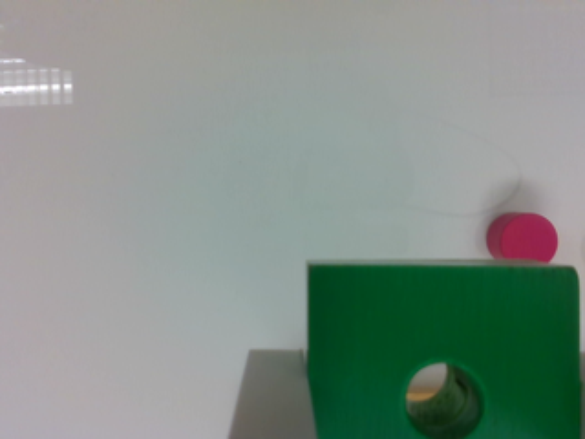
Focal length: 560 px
- Between the spot at (446, 321) and the spot at (357, 353), what's the distance in mm?
= 18
- Between the spot at (496, 101) and the spot at (156, 83), what's the distance in mm?
= 219
- What is the depth value of the spot at (357, 353) in mm?
= 106
- Next: the spot at (446, 321) or the spot at (156, 83), which is closer to the camera?
= spot at (446, 321)
- The spot at (503, 321) and the spot at (554, 37): how much farther off is the second one in mm?
= 253
- The spot at (467, 364) is how far from the camera in mm?
= 106
